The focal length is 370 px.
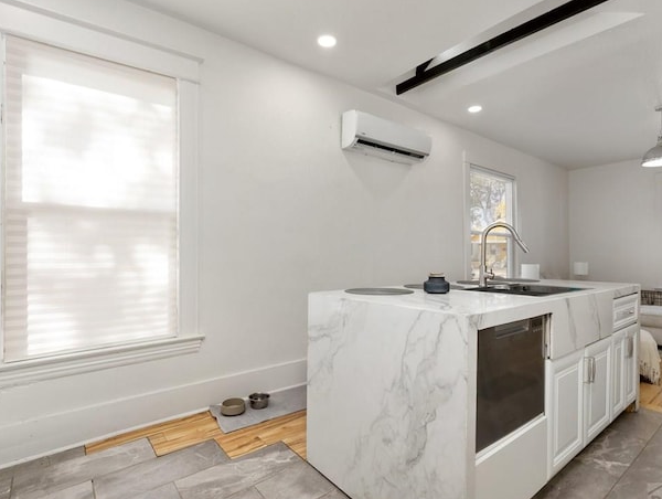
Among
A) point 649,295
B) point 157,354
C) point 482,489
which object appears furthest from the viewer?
point 649,295

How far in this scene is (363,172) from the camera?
11.1ft

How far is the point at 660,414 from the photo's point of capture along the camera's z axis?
8.13 ft

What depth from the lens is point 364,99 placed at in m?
3.40

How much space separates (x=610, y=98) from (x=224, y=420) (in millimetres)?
4191

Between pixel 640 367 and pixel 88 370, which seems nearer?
pixel 88 370

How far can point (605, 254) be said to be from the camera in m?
5.92

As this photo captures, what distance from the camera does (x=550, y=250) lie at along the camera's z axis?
19.0 ft

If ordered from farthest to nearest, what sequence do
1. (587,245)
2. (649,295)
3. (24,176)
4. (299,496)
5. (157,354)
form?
1. (587,245)
2. (649,295)
3. (157,354)
4. (24,176)
5. (299,496)

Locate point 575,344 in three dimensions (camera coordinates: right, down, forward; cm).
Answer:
(119, 46, 181)

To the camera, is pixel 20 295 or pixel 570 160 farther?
pixel 570 160

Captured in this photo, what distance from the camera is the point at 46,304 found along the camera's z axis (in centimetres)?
198

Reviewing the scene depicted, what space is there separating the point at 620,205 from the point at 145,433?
6872 mm

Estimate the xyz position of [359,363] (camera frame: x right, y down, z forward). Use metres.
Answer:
(0.12, 0.49, 1.61)

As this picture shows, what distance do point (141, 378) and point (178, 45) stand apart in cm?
205

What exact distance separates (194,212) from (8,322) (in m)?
1.08

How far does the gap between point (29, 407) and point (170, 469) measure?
2.67ft

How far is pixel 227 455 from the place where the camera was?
1946 millimetres

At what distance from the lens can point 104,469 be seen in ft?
5.96

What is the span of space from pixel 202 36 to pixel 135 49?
455mm

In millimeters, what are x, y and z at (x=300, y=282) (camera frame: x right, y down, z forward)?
(-238, 255, 2957)

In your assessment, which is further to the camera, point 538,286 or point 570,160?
point 570,160

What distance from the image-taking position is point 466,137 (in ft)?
14.4
